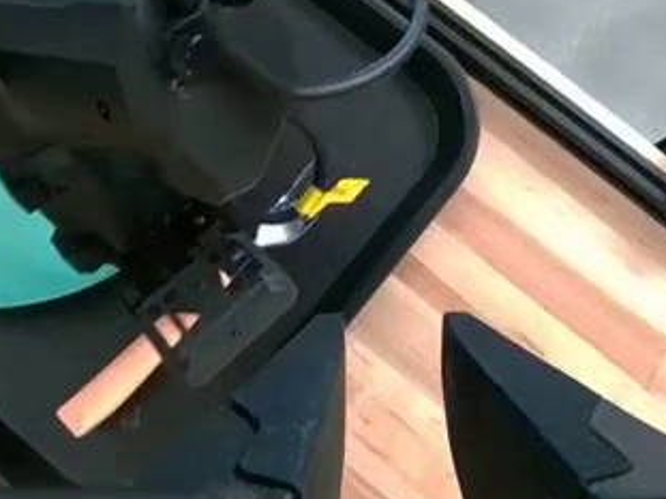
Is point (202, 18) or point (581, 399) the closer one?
point (581, 399)

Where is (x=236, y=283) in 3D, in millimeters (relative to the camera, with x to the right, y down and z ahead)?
(-36, 13, 262)

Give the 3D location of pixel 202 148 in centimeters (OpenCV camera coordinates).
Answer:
(-3.5, -2.7, 18.5)

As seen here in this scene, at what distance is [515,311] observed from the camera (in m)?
0.428

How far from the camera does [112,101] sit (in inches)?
6.97

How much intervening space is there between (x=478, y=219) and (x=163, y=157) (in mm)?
288

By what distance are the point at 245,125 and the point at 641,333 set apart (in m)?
0.333

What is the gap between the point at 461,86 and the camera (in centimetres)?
43.3

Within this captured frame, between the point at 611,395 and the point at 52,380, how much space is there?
32.6cm

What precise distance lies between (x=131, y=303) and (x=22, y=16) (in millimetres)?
150

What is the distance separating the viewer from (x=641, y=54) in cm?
146.5

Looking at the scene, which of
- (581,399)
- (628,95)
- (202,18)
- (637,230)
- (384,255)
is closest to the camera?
(581,399)

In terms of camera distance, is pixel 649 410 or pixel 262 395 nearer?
pixel 262 395

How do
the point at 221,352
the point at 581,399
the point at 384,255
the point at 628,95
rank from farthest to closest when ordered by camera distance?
the point at 628,95 → the point at 384,255 → the point at 221,352 → the point at 581,399

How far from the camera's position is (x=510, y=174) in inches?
17.57

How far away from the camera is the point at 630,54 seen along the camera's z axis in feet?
4.797

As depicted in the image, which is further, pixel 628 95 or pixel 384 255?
pixel 628 95

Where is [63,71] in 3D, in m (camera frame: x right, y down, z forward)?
(-0.070, -0.047, 0.179)

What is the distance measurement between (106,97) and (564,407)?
14.4cm

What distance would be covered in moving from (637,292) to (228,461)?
1.403 ft

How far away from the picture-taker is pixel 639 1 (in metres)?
1.497

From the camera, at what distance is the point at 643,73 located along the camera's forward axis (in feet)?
4.770

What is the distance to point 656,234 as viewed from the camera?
44.9 centimetres
